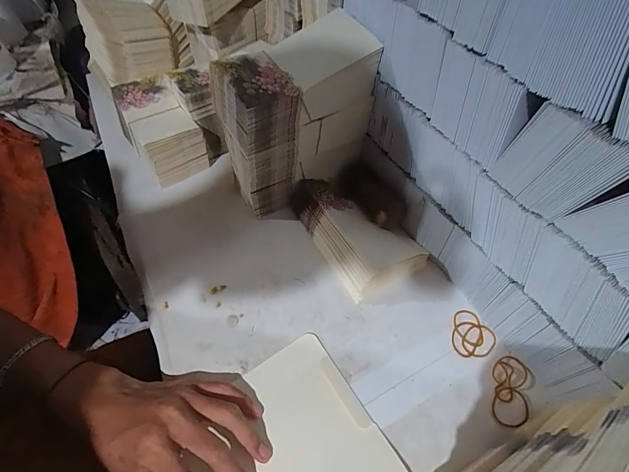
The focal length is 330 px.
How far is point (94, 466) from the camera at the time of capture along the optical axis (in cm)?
33.1

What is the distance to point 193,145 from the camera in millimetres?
450

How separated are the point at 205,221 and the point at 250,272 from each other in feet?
0.36

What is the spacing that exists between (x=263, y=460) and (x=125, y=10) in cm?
62.6

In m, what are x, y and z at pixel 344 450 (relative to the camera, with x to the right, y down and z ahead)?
(0.027, 0.194, 0.299)

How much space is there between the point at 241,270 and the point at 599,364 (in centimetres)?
36.1

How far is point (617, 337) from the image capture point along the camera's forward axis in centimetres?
25.0

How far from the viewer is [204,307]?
1.238 ft

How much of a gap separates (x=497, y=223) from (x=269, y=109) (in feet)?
0.78

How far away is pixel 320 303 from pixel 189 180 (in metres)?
0.28

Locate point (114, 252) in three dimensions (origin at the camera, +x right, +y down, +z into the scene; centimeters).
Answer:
(-52.0, 4.3, 85.4)

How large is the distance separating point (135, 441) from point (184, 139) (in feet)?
1.13

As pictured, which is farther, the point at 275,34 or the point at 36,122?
the point at 36,122

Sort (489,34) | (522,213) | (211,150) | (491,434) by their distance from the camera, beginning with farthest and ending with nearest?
(211,150)
(491,434)
(522,213)
(489,34)

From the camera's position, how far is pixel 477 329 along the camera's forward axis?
0.36 m

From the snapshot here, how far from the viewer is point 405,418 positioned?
31.3cm

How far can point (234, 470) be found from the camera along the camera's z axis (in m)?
0.27

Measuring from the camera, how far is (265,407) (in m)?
0.32

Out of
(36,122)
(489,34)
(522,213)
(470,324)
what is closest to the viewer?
(489,34)

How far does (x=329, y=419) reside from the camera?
31.3 centimetres

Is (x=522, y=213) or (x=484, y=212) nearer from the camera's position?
(x=522, y=213)

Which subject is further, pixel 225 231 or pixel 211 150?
pixel 211 150

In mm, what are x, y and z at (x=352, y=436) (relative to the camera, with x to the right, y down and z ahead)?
(35, 184, 304)
